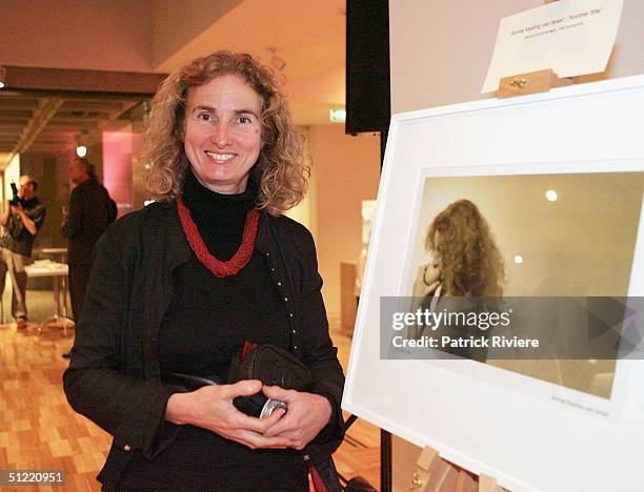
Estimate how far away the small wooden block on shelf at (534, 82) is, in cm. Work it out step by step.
Edge pixels: (494, 93), (572, 78)
Actual span ≈ 11.5 cm
Span in pixels = √((572 - 494)² + (93 - 78)²) = 79 px
Focal length ≈ 710 px
Depth = focal length · actual span / span in pixels = 710 · 11.5 / 79 = 103.4 cm
